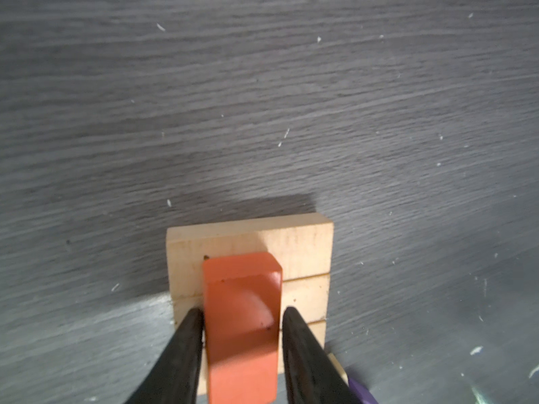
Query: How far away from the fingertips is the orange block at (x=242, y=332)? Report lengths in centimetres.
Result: Approximately 1.3cm.
